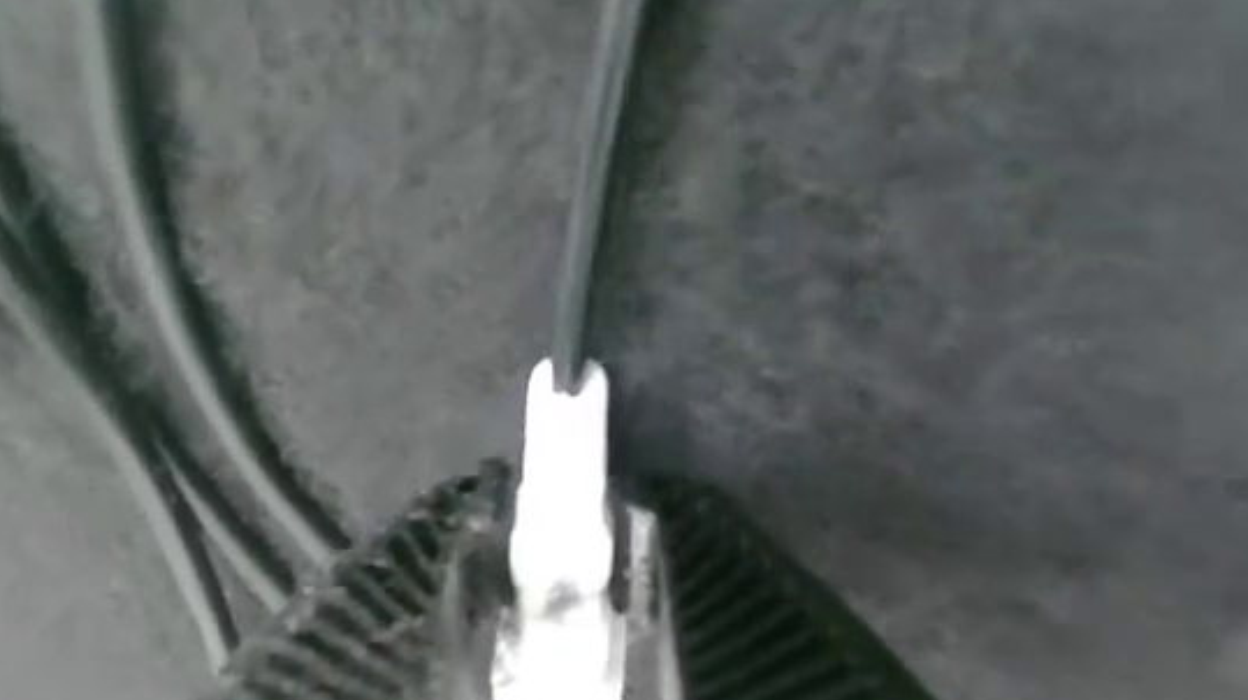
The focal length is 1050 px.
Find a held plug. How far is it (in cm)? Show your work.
Position in the image: (555, 654)
Opposite edges: (508, 548), (614, 562)
Size in pixels = √((614 - 508)² + (562 - 548)²) = 107 px
Actual size ≈ 1.2 cm
Depth = focal length · actual size / size in pixels = 1050 · 1.2 / 107 = 11.8 cm
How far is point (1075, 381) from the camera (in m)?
0.09
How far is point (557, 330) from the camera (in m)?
0.10
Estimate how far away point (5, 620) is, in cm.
19.9
